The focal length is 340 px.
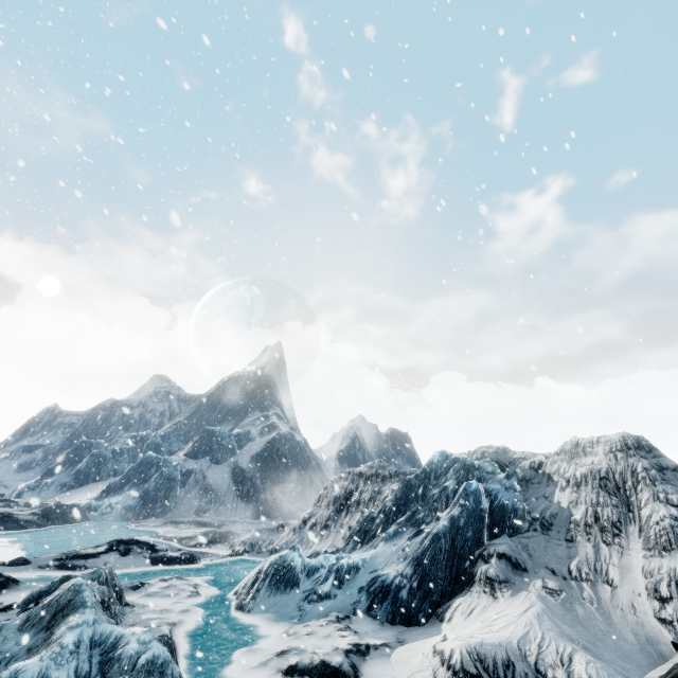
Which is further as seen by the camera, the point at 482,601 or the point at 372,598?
the point at 372,598

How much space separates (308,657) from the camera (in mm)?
6543

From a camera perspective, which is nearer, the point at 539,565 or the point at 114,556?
the point at 539,565

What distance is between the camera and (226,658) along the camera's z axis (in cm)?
725

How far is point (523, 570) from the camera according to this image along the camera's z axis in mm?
9258

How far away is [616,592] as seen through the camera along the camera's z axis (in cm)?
811

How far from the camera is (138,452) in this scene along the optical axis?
47688 mm

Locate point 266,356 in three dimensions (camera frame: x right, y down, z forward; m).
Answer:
(-16.05, 3.87, 75.00)

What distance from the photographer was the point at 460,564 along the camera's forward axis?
9.99 meters

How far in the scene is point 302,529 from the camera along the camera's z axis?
1877 centimetres

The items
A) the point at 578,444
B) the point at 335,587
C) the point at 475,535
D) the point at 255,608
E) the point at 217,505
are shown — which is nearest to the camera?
the point at 255,608

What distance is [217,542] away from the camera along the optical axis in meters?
19.5

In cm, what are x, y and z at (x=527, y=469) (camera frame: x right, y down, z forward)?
(802, 558, 1445)

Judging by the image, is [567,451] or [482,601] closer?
[482,601]

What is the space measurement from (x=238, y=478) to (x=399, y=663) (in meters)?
35.5

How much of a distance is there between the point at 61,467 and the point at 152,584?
41321 millimetres

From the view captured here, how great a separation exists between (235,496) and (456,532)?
31.8m

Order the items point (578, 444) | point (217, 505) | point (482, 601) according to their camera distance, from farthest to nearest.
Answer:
point (217, 505), point (578, 444), point (482, 601)

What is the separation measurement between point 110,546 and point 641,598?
691 inches

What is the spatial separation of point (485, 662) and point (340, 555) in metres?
5.94

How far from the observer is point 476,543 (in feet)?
34.4

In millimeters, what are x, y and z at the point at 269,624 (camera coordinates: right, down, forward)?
(-1762, 7251, 8609)

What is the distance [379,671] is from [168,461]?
36686 millimetres
